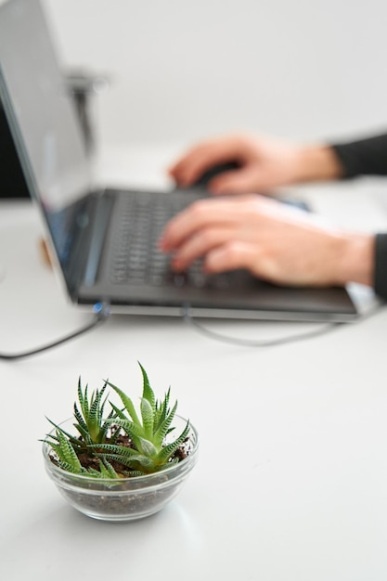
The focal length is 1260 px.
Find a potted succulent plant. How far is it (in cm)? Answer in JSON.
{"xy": [121, 453], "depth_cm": 77.4}
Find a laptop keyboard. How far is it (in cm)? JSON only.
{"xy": [146, 249], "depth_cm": 114.8}
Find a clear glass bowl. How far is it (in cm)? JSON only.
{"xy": [124, 488], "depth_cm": 76.3}
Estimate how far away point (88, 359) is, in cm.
96.6
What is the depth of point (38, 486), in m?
0.817
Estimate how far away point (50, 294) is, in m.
1.084
